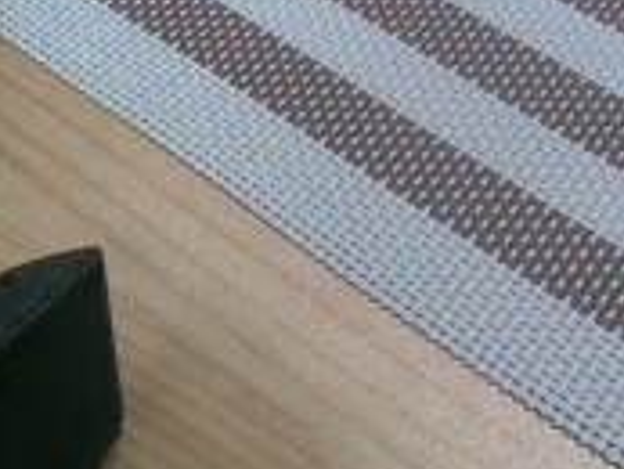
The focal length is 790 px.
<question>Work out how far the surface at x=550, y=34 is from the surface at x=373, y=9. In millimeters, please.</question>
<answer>Approximately 29 millimetres.</answer>
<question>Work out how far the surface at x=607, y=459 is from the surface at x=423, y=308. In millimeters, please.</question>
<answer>Approximately 30 millimetres.</answer>
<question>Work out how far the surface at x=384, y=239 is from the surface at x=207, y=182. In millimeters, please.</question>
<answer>Approximately 27 millimetres.</answer>
